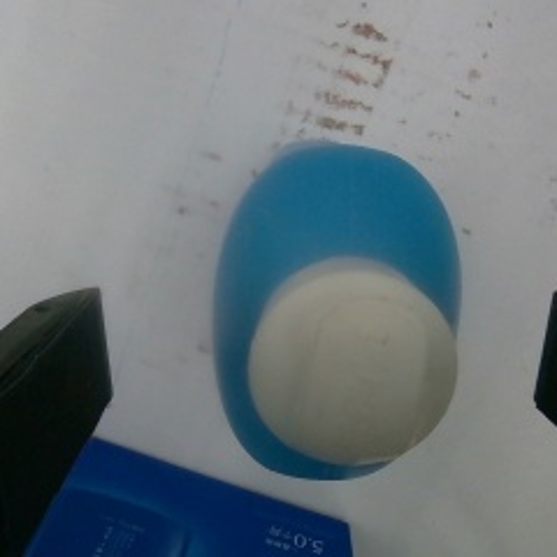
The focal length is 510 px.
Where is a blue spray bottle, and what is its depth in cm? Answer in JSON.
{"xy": [337, 305], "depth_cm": 7.2}
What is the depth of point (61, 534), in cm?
22.9
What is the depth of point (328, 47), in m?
0.244
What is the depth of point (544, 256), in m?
0.267
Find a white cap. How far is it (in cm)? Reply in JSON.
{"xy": [353, 379], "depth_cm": 7.2}
